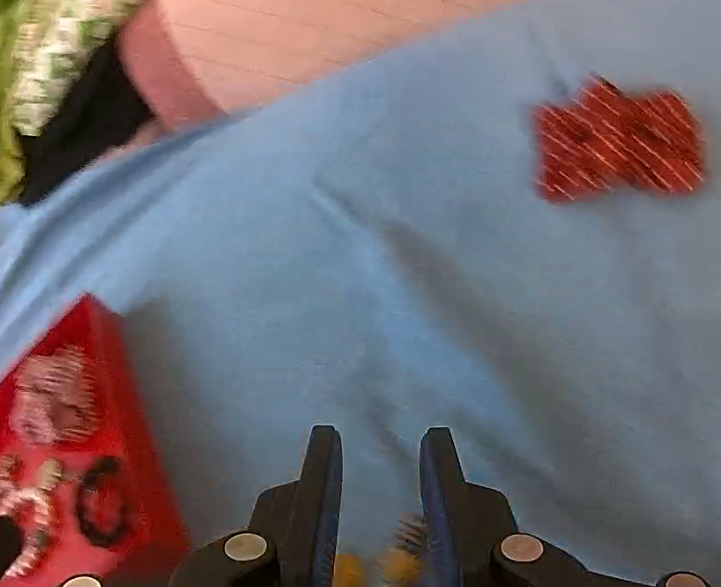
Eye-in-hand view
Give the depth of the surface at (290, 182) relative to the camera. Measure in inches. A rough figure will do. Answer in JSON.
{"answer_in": 16}
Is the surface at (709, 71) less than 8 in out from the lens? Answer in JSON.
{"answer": false}
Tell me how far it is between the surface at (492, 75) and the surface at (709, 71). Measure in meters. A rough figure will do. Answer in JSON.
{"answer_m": 0.16}
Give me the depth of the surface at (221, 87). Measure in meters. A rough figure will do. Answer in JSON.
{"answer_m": 0.55}
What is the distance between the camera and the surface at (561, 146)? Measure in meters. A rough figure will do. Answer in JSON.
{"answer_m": 0.26}
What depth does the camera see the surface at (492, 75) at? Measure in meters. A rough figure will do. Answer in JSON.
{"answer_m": 0.37}
